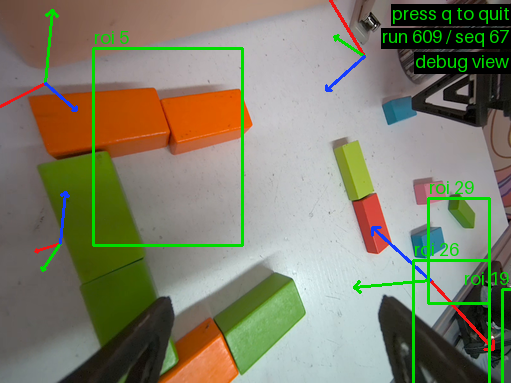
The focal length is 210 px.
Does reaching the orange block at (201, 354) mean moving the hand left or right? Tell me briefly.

Left, no doubt.

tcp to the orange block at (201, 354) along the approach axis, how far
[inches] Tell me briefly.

I'd say 0.3 inches.

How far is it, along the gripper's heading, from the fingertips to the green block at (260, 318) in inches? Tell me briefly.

Around 1.2 inches to go.

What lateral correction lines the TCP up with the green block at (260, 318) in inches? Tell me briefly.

0.4 inches left to line up with the green block at (260, 318).

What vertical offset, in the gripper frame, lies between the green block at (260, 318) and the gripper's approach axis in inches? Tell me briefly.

It's 2.1 inches down.

